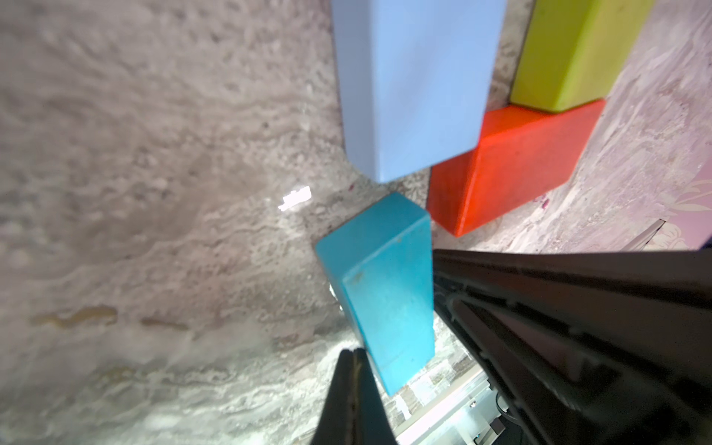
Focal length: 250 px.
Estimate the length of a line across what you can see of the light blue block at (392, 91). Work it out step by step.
Actual size ≈ 3.1 cm
Opposite edges: (339, 91), (488, 91)
Size in the image = 488 − 339 = 149 px
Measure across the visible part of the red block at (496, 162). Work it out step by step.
Actual size ≈ 6.4 cm
Opposite edges: (428, 197), (603, 108)
Size in the image = √((603 − 428)² + (197 − 108)²) = 196 px
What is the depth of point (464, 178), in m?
0.067
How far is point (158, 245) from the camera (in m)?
0.050
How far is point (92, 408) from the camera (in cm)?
6.1
